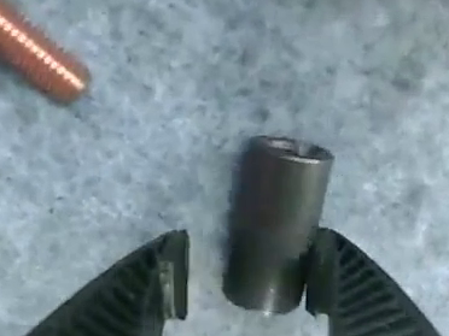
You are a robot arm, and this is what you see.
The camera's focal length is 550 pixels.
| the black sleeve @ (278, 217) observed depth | 4 inches |
